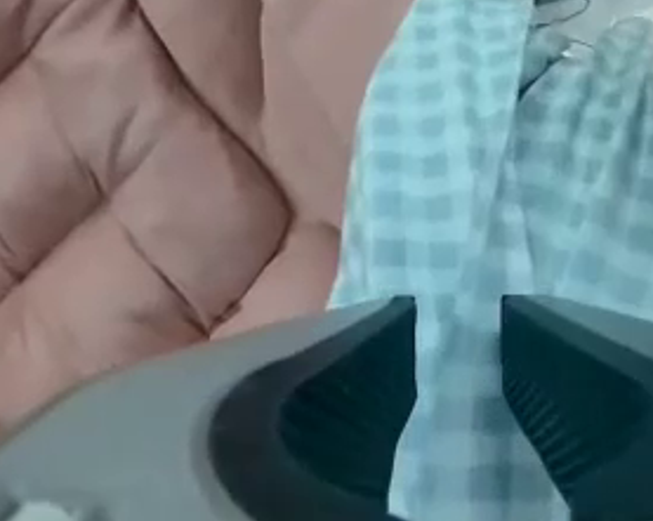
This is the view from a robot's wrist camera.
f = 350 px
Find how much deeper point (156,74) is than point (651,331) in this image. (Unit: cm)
22.0cm
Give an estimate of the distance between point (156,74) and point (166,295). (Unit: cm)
18.7cm
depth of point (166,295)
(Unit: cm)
33.5cm
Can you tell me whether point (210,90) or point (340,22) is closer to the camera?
point (340,22)
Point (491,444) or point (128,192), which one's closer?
point (491,444)
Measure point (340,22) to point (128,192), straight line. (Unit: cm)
23.4cm
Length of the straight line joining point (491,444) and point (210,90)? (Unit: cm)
31.2cm
